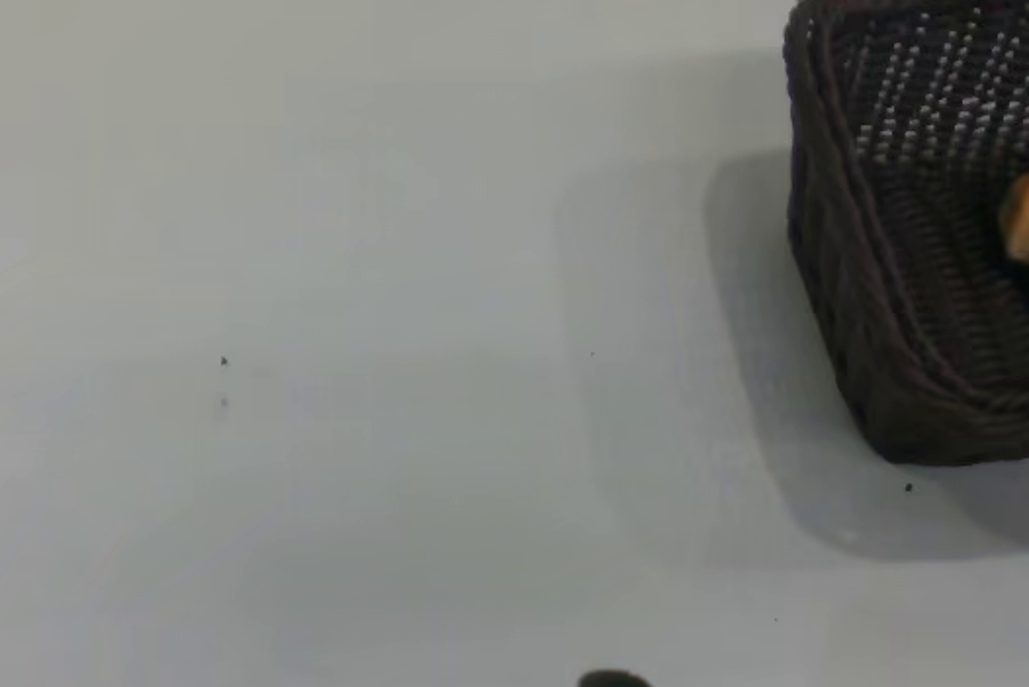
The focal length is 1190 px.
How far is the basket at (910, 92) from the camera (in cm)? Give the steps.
Real size ≈ 8.7 cm
Edge pixels: (789, 231), (998, 231)
Size in the image = 998 - 789 = 209 px
Depth = focal length · real size / size in the image = 1190 · 8.7 / 209 = 49.5 cm
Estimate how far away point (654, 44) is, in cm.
58.3
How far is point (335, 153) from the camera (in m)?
0.554
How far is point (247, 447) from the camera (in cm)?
48.3
